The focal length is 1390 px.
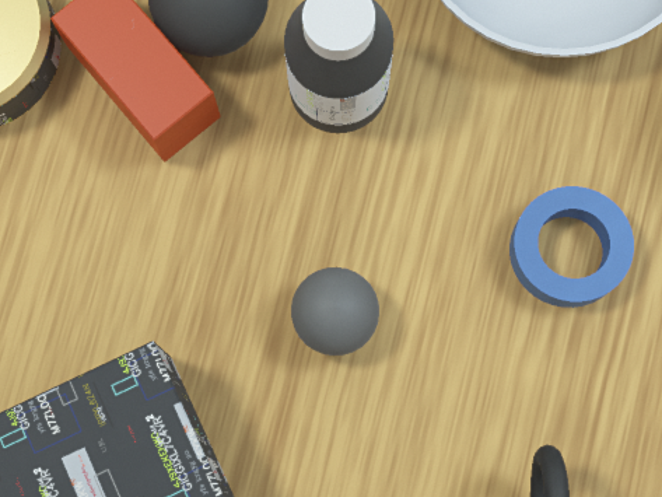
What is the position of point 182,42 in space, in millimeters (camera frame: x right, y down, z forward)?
(-68, -95, 638)

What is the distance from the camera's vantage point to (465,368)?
646 millimetres

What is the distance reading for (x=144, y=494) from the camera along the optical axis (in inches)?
22.44

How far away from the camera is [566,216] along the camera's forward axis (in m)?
0.656

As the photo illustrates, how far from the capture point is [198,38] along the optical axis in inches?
24.90

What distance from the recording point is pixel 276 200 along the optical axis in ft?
2.167

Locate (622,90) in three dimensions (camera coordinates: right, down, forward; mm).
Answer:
(137, -75, 669)

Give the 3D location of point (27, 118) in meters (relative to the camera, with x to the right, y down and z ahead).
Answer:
(-0.148, -0.063, 0.669)

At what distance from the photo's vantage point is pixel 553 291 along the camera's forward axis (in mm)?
633

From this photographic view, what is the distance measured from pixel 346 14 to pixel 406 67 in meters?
0.102

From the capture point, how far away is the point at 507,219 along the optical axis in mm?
658

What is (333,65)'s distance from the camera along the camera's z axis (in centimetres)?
58.8

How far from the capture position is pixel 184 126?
0.638 m
